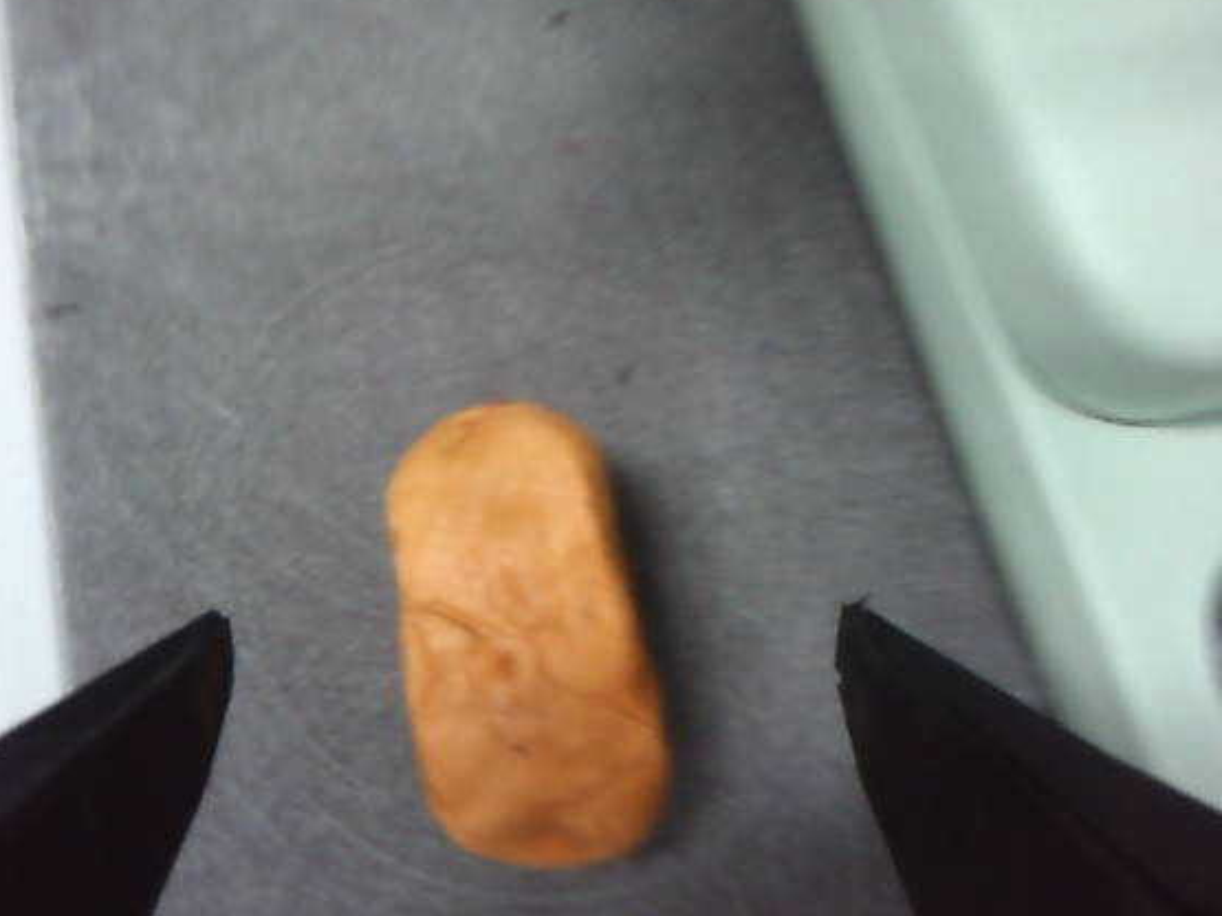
End to end, the potato spans about 9.1 cm.
From the image, the width of the potato is estimated at 4.6 cm.
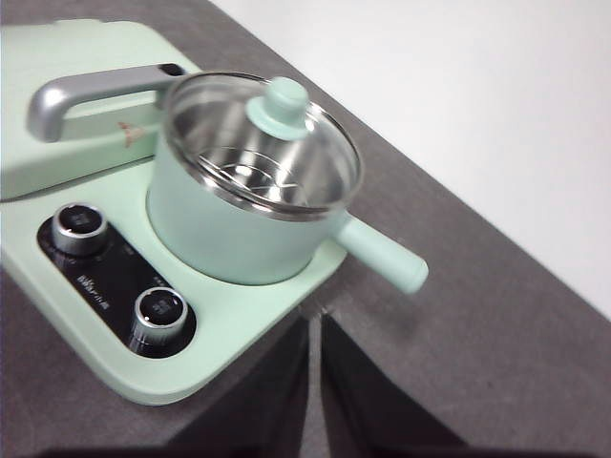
From the image, the width of the green knob is estimated at 4.4 cm.
